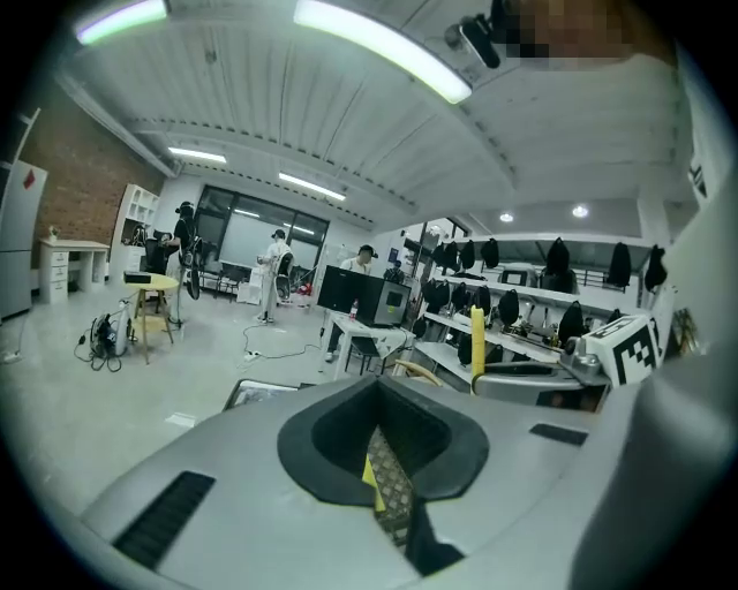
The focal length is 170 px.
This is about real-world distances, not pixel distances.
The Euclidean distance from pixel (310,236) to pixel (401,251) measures 2.75 m.
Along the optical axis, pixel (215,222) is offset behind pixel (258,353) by 1.49 m.
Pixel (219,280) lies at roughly 3.18 m from the camera.
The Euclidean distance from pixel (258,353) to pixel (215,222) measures 3.84 m.
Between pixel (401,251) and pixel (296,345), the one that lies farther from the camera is pixel (401,251).
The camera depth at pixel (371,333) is 1.51 m.
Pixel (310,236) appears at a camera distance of 4.41 m.
